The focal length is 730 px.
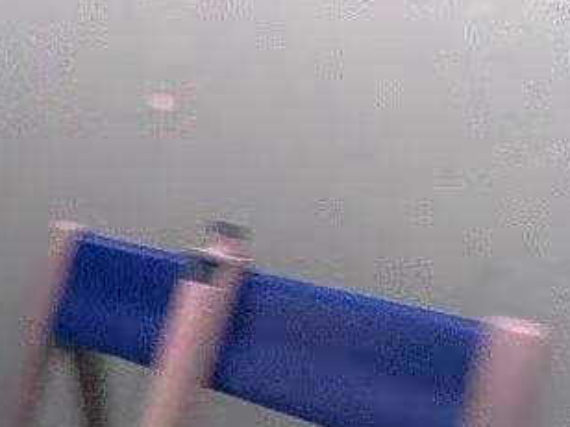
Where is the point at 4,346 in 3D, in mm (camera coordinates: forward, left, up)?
(639, 256, -122)

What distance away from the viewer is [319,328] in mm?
378

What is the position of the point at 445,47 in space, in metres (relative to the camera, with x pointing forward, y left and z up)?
(0.458, -0.095, 0.101)

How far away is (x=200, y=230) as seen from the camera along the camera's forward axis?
541mm

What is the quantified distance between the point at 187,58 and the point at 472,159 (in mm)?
217

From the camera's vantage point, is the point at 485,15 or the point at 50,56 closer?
the point at 485,15

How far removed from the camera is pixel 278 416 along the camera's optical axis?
518 mm

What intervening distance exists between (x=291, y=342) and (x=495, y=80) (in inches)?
7.84

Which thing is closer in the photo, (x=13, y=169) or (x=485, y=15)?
(x=485, y=15)

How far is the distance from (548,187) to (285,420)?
0.765 ft

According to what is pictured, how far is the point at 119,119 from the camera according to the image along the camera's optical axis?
22.36 inches

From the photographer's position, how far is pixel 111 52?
568mm

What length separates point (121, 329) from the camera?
0.42 metres

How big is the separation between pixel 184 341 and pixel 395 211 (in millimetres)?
173

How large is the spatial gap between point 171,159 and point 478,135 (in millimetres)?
223

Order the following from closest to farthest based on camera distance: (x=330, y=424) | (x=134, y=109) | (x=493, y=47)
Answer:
(x=330, y=424) → (x=493, y=47) → (x=134, y=109)

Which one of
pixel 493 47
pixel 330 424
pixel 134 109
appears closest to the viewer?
pixel 330 424

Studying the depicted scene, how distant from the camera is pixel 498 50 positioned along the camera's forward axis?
1.461 ft

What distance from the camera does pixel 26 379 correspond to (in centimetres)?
43.8

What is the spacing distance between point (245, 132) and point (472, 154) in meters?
0.16

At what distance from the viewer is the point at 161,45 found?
54.6 centimetres

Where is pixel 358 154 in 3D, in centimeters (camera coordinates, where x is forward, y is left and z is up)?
(48.5, -4.6, 3.8)

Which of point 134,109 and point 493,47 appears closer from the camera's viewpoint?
point 493,47
